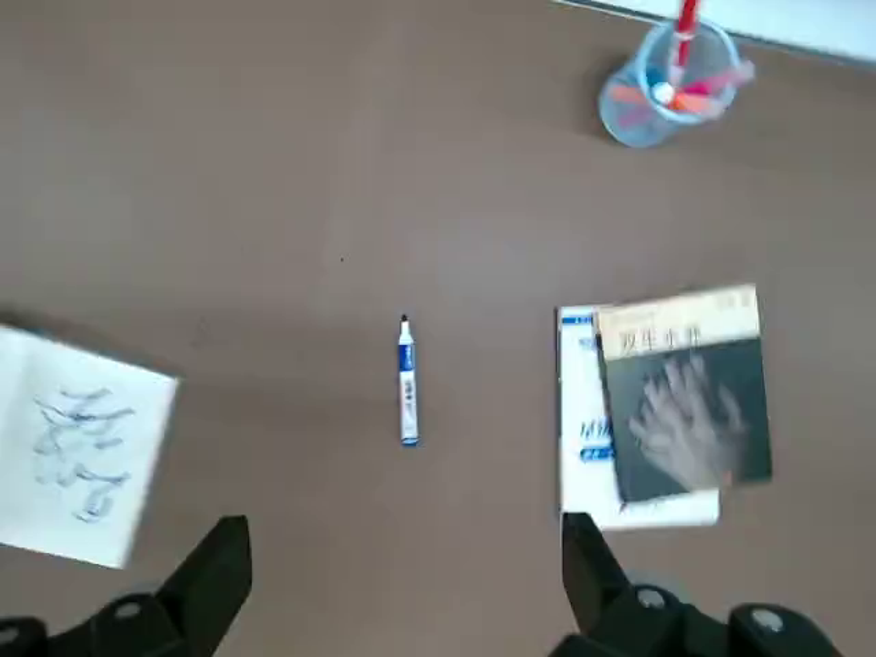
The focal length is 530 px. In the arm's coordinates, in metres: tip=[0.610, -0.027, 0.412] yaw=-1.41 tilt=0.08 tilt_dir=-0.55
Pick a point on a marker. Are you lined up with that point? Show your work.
Marker: pixel (405, 341)
Where the gripper would land: (412, 363)
Offset right in the image ~ -0.007 m
Offset up in the image ~ 0.023 m
Image right, in the arm's axes = (cos(yaw), sin(yaw)) = (cos(-1.41), sin(-1.41)) = (0.160, -0.987)
Image up, in the arm's axes = (-sin(yaw), cos(yaw)) = (0.987, 0.160)
Move = offset right * image right + offset up * image up = -0.007 * (0.160, -0.987) + 0.023 * (0.987, 0.160) = (0.022, 0.011) m
Target = tip + move = (0.610, -0.027) + (0.022, 0.011) = (0.632, -0.016) m
Length of the move = sqrt(0.022**2 + 0.011**2) = 0.025 m
Lined up (within 0.02 m)? 0.025 >= 0.02, so no
